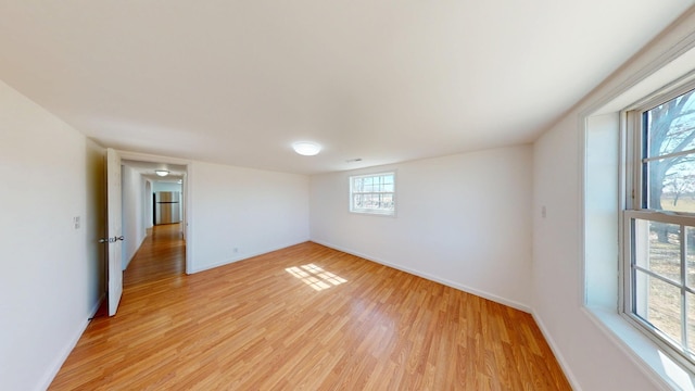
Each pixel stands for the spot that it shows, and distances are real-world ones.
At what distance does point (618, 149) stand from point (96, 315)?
5020 mm

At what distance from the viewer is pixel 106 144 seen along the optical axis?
246cm

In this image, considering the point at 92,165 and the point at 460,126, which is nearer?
the point at 460,126

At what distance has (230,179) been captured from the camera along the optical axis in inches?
152

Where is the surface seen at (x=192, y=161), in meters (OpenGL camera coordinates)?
(-2.70, 0.60, -3.36)

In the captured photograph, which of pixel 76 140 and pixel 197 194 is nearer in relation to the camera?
pixel 76 140

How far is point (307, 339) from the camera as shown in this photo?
187cm

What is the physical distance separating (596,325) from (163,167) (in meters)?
6.19

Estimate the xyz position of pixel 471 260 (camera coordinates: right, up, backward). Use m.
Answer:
(1.77, -0.92, -2.74)

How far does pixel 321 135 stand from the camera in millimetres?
2051

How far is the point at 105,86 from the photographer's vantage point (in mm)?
1156

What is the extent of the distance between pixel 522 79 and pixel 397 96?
27.3 inches

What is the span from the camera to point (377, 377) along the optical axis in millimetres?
1493

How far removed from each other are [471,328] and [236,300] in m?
2.81

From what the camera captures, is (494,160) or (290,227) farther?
(290,227)

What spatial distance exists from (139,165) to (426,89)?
18.1 feet

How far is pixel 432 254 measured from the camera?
10.2 feet

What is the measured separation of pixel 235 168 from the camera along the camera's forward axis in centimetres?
392

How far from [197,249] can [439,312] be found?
13.0ft

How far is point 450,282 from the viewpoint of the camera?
2920mm

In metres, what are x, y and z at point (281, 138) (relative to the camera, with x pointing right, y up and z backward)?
(-0.74, 0.64, -2.17)

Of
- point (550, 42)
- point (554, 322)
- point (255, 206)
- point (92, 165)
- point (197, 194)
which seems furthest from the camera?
point (255, 206)

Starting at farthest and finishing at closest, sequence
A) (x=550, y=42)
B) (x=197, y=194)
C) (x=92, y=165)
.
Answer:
(x=197, y=194)
(x=92, y=165)
(x=550, y=42)
